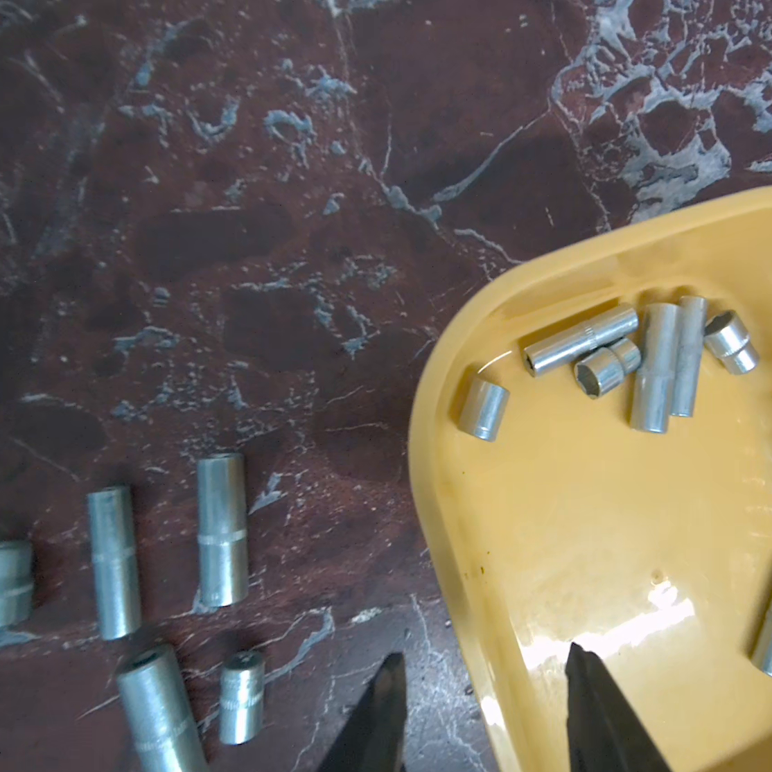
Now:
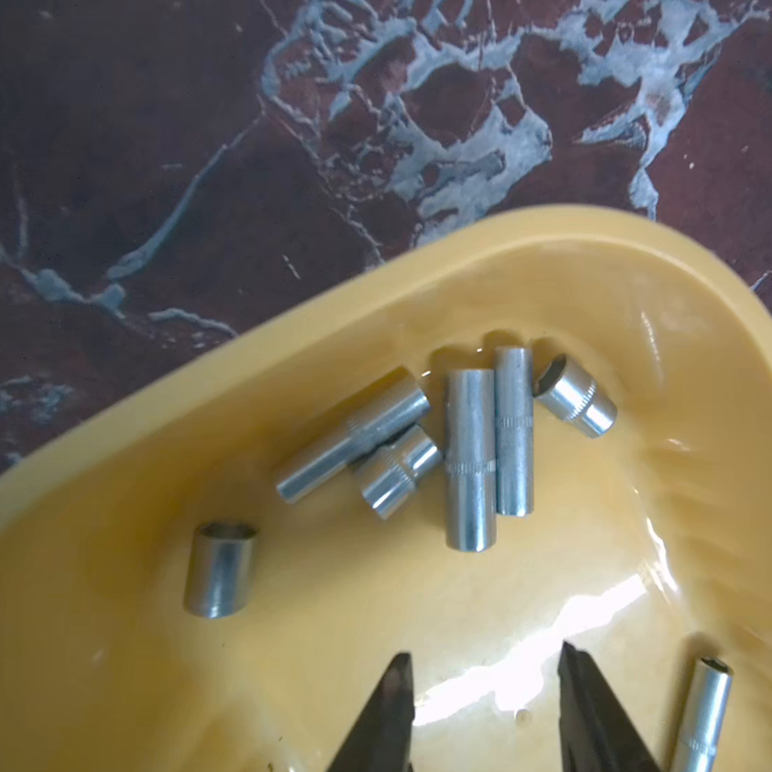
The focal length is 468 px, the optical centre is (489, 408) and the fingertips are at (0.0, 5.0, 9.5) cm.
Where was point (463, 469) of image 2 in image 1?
[654, 373]
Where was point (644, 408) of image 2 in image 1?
out of view
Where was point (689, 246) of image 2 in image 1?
out of view
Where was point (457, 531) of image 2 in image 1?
[643, 417]
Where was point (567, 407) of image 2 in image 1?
[725, 347]
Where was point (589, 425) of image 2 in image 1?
[737, 365]
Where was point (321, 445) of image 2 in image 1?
[563, 338]
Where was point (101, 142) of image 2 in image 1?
[446, 109]
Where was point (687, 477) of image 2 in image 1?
out of view
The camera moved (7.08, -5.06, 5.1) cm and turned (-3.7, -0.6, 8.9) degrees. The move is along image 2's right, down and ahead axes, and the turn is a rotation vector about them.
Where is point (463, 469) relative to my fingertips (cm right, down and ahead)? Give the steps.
Same point in image 1: (654, 373)
Lens distortion: small
Without the rotation = (654, 373) rotated by (3.7, 0.6, -8.9) degrees = (651, 316)
Disparity in x = 651 - 463 = 188 px
Pixels from centre = 651 - 489 = 162 px
Depth = (focal length · move right - pixels from centre · move ahead) / disparity = (468 · 7.08 - 162 · 5.1) / 188 = (3313.44 - 826.2) / 188 = 2487.24 / 188 = 13.2 cm
Right of the camera = (x - centre x) · depth / focal length = (463 - 489) · 13.2 / 468 = -0.7 cm
Down from the camera = (y - centre y) · depth / focal length = (469 - 408) · 13.2 / 468 = 1.7 cm
Offset = (right, down, depth) - fingertips = (-0.7, 1.7, 13.2) - (0.0, 5.0, 9.5) = (-0.7, -3.3, 3.7) cm
Between the fingers? no
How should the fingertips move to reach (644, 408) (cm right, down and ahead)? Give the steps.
Same point in image 1: out of view, so can't triangulate
Depth by eye ≈ 14.2 cm
Right of the camera = (x - centre x) · depth / focal length = (644 - 489) · 14.2 / 468 = 4.7 cm
Down from the camera = (y - centre y) · depth / focal length = (408 - 408) · 14.2 / 468 = 0.0 cm
Offset = (right, down, depth) - fingertips = (4.7, 0.0, 14.2) - (0.0, 5.0, 9.5) = (4.7, -5.0, 4.7) cm
Between the fingers? no
